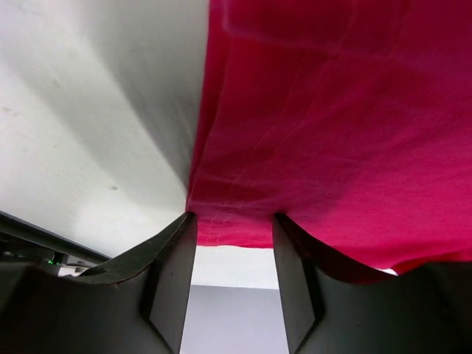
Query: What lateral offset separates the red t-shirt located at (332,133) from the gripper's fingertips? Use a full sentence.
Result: The TCP must translate sideways to align with the red t-shirt located at (332,133), by 1.1 inches to the right.
